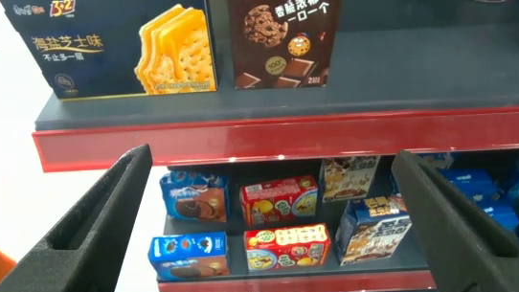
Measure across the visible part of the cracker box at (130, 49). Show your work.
Real size ≈ 14.6 cm
Edge pixels: (30, 49), (212, 49)
Size in pixels = 212 − 30 = 182 px
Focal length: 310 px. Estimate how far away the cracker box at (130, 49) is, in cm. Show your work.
Distance = focal length × real size ÷ size in pixels = 310 × 14.6 ÷ 182 = 24.9 cm
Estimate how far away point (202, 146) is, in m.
0.278
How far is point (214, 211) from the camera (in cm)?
61.7
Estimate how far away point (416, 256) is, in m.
0.571
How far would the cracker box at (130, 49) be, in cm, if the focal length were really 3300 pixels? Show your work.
Distance = focal length × real size ÷ size in pixels = 3300 × 14.6 ÷ 182 = 264.7 cm
